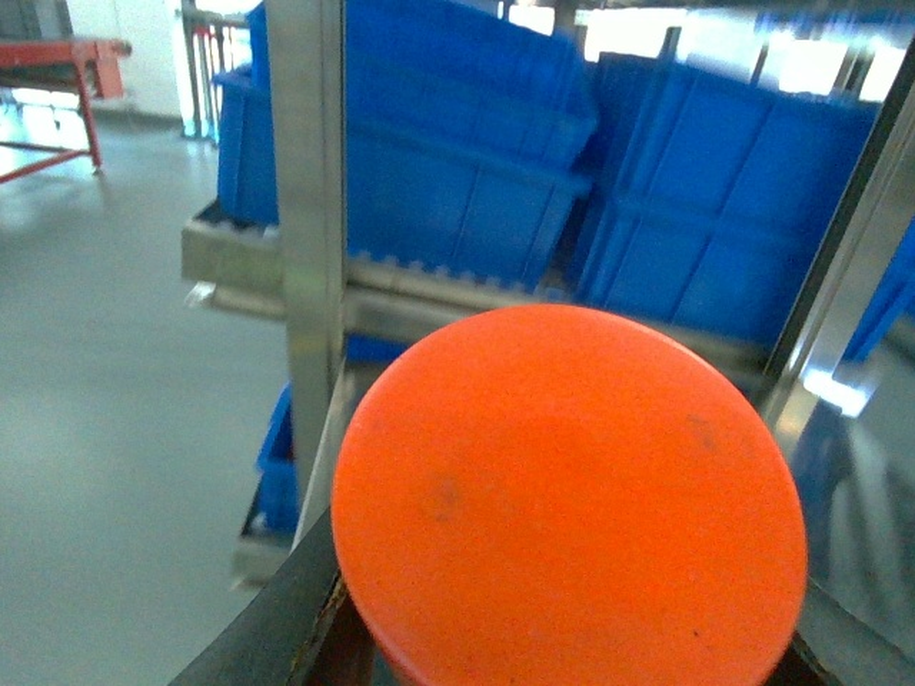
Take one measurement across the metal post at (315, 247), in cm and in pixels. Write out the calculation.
Physical size ≈ 6.6 cm
Endpoints: (281, 248), (343, 247)
Apparent size = √((343 - 281)² + (248 - 247)²) = 62 px
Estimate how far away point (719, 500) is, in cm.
6.3
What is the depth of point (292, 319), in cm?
66.1
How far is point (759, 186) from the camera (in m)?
0.697
